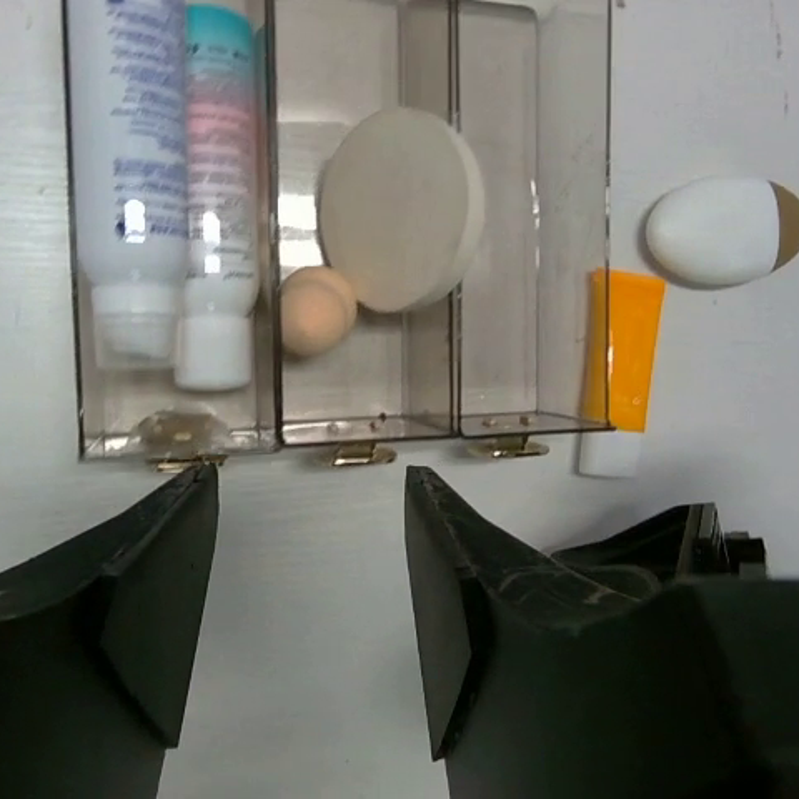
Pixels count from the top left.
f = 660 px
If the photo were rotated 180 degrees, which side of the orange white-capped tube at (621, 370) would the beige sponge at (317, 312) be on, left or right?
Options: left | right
right
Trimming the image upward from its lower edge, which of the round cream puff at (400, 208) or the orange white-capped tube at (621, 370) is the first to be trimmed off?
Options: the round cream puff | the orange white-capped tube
the orange white-capped tube
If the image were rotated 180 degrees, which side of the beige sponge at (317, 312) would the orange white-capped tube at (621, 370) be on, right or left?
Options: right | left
left
